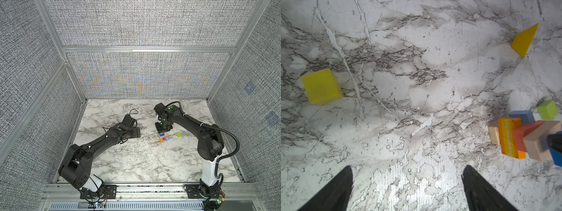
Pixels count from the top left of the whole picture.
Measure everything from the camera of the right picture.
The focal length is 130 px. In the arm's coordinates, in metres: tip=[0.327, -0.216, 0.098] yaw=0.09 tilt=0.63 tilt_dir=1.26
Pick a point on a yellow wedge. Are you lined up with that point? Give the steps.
Yellow wedge: pixel (524, 40)
Going straight down, the gripper lands at: (387, 146)
Gap right in the image ≈ 0.258 m
Gap up in the image ≈ 0.176 m
Image right, in the arm's axes = (cos(yaw), sin(yaw)) = (cos(0.09), sin(0.09)) = (0.996, 0.090)
Image up, in the arm's axes = (-sin(yaw), cos(yaw)) = (-0.090, 0.996)
Move = gap right × image right + gap up × image up = 0.258 × (0.996, 0.090) + 0.176 × (-0.090, 0.996) = (0.241, 0.199) m
Target = tip + move = (0.327, -0.216) + (0.241, 0.199) = (0.568, -0.017) m
Length of the move = √(0.241² + 0.199²) = 0.313 m
Lined up (within 0.02 m)? 0.313 ≥ 0.02, so no
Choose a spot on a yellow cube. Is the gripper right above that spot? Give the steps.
Yellow cube: pixel (322, 86)
Going straight down, the gripper lands at: (387, 146)
Gap right in the image ≈ -0.079 m
Gap up in the image ≈ 0.071 m
Image right, in the arm's axes = (cos(yaw), sin(yaw)) = (cos(0.09), sin(0.09)) = (0.996, 0.090)
Image up, in the arm's axes = (-sin(yaw), cos(yaw)) = (-0.090, 0.996)
Move = gap right × image right + gap up × image up = -0.079 × (0.996, 0.090) + 0.071 × (-0.090, 0.996) = (-0.085, 0.064) m
Target = tip + move = (0.327, -0.216) + (-0.085, 0.064) = (0.242, -0.152) m
Length of the move = √((-0.085)² + 0.064²) = 0.106 m
Lined up (within 0.02 m)? 0.106 ≥ 0.02, so no
